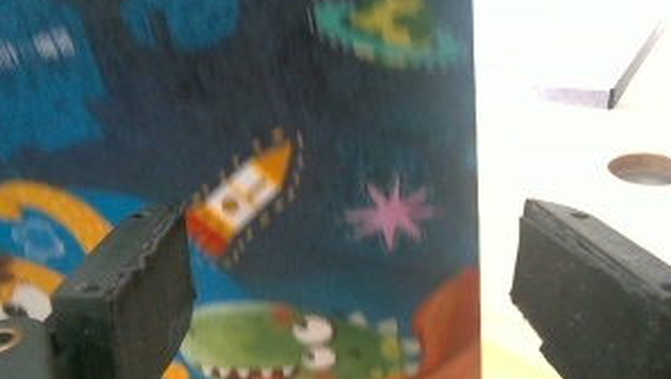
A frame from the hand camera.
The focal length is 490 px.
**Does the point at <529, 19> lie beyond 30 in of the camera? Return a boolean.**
true

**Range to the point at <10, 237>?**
13.4 cm

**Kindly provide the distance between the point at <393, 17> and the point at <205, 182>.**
5.9 cm

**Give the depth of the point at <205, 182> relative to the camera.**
12.2 cm

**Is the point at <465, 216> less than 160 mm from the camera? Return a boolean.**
true

